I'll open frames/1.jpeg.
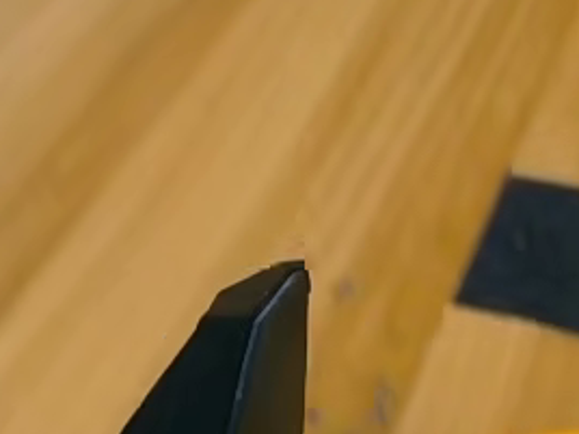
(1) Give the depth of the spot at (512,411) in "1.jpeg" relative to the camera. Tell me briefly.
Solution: 23.2 cm from the camera.
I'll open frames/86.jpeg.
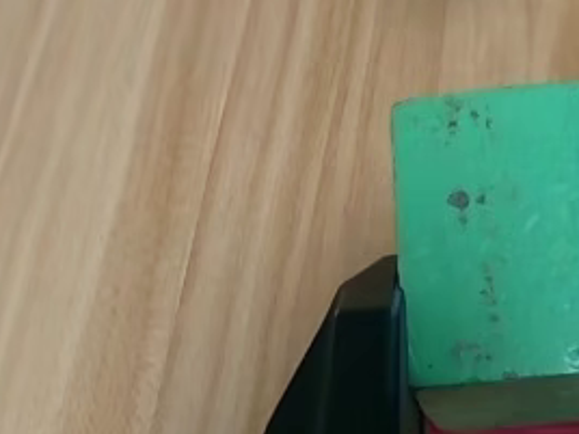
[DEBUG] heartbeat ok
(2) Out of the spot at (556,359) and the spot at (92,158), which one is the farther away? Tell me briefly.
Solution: the spot at (92,158)
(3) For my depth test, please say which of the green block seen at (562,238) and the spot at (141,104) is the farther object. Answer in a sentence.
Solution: The more distant is the spot at (141,104).
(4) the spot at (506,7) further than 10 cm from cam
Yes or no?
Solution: Yes
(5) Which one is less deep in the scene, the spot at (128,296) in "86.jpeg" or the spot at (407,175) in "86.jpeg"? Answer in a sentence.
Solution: The spot at (407,175) in "86.jpeg" is closer to the camera.
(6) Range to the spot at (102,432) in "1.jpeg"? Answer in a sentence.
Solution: It's about 25.9 cm away.
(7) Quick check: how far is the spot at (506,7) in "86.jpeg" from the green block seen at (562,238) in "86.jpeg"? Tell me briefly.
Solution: Approximately 14.6 cm.
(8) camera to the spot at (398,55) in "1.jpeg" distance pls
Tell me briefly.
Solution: 33.4 cm or so.
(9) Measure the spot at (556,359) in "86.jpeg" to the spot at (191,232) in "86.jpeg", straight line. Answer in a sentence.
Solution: I get 13.8 cm.
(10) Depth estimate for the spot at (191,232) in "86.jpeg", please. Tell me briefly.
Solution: 22.7 cm from the camera.
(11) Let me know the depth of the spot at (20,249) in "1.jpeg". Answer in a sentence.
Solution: It's roughly 31.2 cm from the lens.
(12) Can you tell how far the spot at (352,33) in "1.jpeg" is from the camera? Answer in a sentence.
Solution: The camera is 34.7 cm from the spot at (352,33) in "1.jpeg".
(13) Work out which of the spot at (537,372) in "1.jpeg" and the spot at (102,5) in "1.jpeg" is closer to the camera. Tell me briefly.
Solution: The spot at (537,372) in "1.jpeg", I think.
